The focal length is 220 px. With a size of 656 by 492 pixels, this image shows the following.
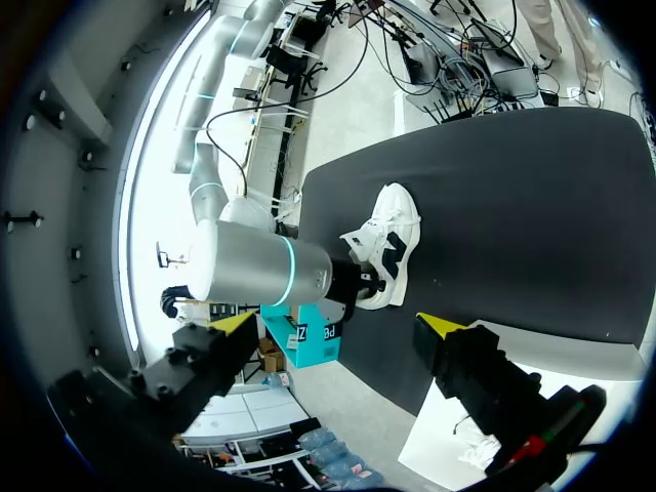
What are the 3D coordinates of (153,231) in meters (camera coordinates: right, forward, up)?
(-2.631, 2.345, 0.145)

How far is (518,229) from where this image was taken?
26.7cm

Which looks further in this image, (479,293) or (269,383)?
(269,383)

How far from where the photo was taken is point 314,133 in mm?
2640

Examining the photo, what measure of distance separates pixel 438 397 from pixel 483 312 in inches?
6.99

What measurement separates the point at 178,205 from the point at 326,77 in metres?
2.858

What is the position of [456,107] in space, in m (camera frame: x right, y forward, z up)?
(0.702, 0.902, 0.761)

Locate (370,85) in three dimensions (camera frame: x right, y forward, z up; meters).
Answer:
(0.377, 1.740, 1.563)

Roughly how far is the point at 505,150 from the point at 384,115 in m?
1.595

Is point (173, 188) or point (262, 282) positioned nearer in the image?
point (262, 282)

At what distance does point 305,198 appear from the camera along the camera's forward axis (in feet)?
3.066

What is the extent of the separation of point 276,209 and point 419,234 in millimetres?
3220

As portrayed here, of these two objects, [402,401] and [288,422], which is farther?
[288,422]

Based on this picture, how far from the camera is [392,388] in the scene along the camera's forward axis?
458mm

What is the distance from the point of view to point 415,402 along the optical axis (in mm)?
390

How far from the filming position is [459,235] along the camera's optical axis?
1.210 ft

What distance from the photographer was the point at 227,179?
2912 millimetres

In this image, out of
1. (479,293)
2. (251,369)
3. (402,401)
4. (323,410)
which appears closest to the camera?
(479,293)

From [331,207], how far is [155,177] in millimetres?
3157

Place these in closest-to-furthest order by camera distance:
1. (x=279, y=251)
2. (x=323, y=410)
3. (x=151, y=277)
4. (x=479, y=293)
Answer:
(x=279, y=251) < (x=479, y=293) < (x=323, y=410) < (x=151, y=277)

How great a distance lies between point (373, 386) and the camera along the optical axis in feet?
1.688

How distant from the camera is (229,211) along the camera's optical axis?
31.4cm

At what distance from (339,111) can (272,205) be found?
1866 millimetres
